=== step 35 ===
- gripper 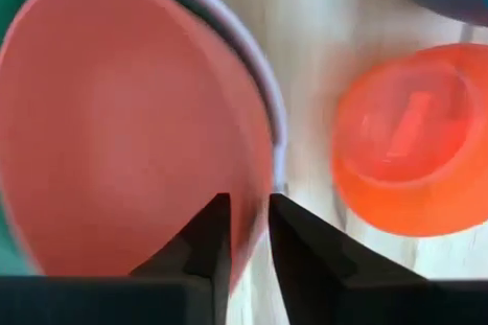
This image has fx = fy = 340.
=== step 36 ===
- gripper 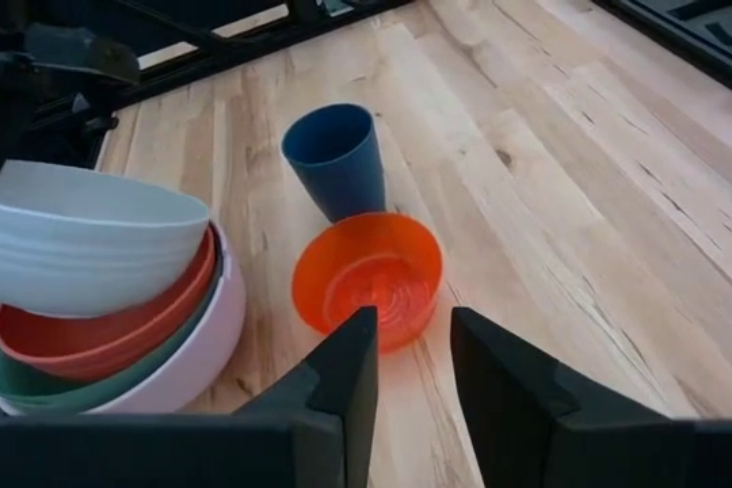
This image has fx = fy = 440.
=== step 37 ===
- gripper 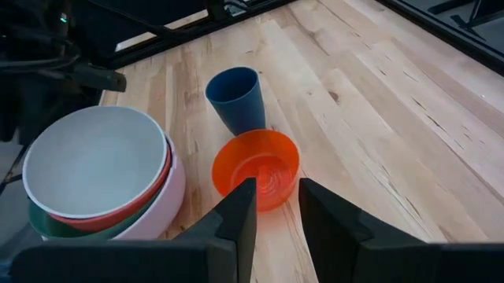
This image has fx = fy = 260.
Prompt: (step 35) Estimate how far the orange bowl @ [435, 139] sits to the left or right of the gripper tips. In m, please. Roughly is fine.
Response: 0.14 metres to the right

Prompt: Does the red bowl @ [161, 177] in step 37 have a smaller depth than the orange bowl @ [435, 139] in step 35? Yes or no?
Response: No

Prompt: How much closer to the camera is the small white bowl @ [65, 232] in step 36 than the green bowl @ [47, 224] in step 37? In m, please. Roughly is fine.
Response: 0.07 metres

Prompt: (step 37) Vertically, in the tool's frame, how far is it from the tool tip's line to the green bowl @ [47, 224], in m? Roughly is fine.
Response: 0.13 metres down

